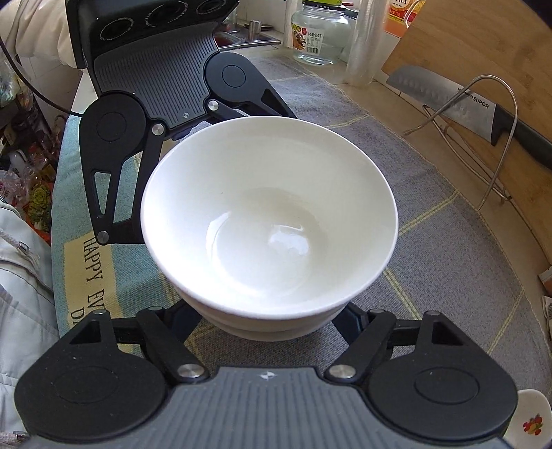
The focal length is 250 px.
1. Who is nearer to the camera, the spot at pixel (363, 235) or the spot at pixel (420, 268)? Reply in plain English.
Of the spot at pixel (363, 235) and the spot at pixel (420, 268), the shallower in depth is the spot at pixel (363, 235).
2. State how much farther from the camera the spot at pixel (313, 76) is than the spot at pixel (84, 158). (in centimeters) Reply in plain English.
With the spot at pixel (84, 158) set to zero depth, the spot at pixel (313, 76) sits at 25.7 centimeters.
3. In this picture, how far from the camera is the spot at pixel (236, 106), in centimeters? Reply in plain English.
The depth at the spot at pixel (236, 106) is 15.3 centimeters.
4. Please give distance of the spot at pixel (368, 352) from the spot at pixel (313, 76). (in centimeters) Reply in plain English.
The segment joining the spot at pixel (368, 352) and the spot at pixel (313, 76) has a length of 42.7 centimeters.
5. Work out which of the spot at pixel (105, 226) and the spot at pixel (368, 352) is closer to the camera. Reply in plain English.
Measured from the camera, the closer of the spot at pixel (105, 226) and the spot at pixel (368, 352) is the spot at pixel (368, 352).
